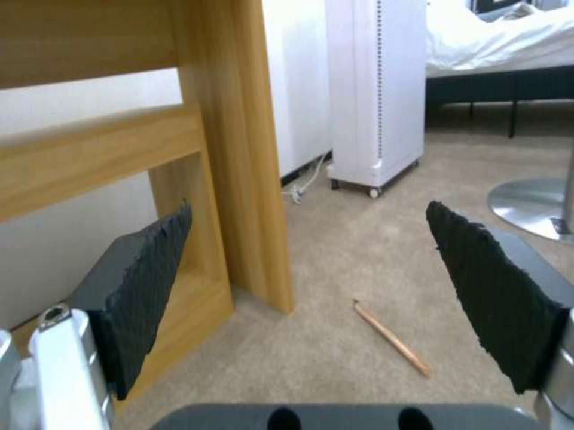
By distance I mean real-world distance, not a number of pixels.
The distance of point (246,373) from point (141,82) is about 870 mm.
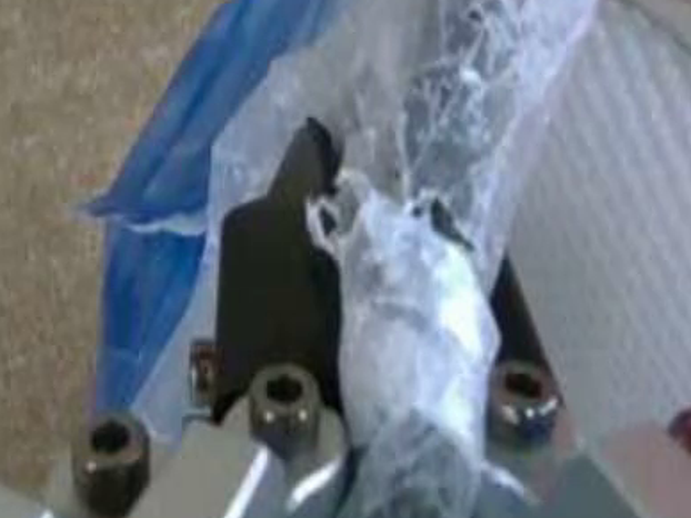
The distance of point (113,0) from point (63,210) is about 102 mm.
